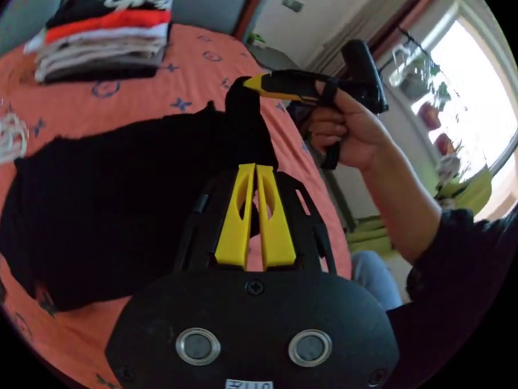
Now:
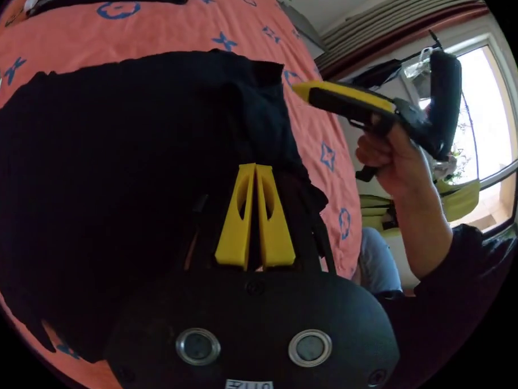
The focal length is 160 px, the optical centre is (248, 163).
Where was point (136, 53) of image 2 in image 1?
[118, 124]
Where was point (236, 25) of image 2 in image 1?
[194, 87]
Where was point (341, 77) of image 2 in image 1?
hidden
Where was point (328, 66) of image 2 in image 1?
hidden
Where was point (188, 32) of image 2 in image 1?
[153, 103]
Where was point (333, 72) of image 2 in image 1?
hidden
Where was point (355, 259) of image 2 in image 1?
hidden
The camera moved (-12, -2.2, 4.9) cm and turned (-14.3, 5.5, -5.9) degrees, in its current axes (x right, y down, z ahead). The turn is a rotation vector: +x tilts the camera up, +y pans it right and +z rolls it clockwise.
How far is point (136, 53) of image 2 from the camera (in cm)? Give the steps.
Same point in image 1: (118, 124)
Lens distortion: too large to triangulate
Depth by eye ≈ 13.0 cm
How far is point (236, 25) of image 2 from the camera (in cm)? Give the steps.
Same point in image 1: (194, 87)
Lens distortion: too large to triangulate
Depth by eye ≈ 24.3 cm
